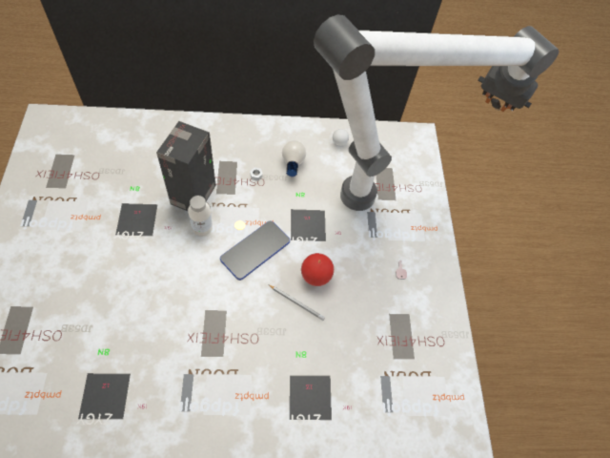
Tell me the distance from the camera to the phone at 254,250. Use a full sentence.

The photo places the phone at 254,250 at a depth of 106.9 centimetres.

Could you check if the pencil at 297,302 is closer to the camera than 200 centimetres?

Yes

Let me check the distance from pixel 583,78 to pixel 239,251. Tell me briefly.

The estimated distance from pixel 239,251 to pixel 583,78 is 214.9 centimetres.

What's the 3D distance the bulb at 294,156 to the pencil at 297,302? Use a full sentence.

Going straight from the bulb at 294,156 to the pencil at 297,302 covers 33.4 centimetres.

